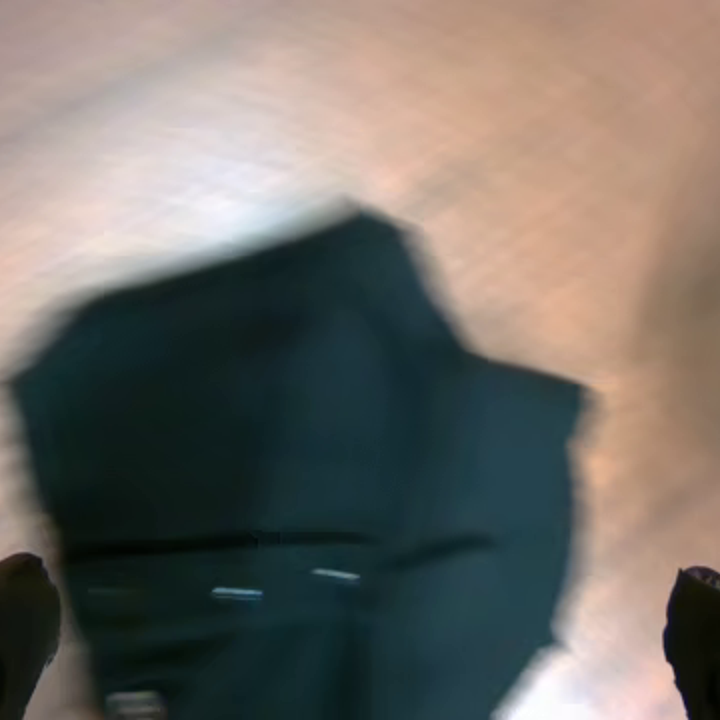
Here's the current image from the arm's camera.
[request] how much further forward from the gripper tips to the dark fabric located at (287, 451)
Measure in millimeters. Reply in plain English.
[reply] The approach depth from the fingertips to the dark fabric is about 162 millimeters.
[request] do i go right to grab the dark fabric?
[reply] No
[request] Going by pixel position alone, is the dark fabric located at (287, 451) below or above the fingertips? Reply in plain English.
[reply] In the shot, the dark fabric located at (287, 451) is above the fingertips.
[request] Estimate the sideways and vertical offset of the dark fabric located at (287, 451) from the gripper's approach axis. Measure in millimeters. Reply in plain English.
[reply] In gripper coordinates, pointing the fingers straight at the dark fabric located at (287, 451) calls for a shift of 32 millimeters to the left and 85 millimeters down.
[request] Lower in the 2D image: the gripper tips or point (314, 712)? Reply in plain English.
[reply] In the 2D image, point (314, 712) appears lower than the gripper tips.
